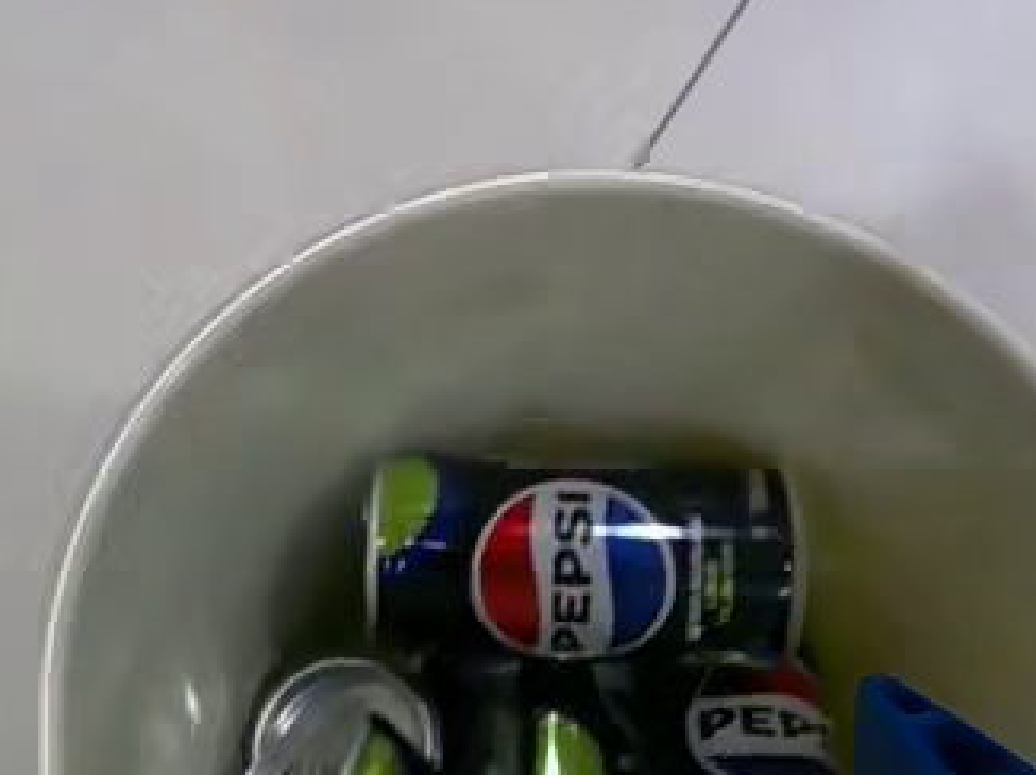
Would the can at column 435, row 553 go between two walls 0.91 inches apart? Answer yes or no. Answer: No.
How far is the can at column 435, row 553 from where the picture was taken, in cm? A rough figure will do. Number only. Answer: 31
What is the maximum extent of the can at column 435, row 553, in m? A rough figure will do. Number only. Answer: 0.10
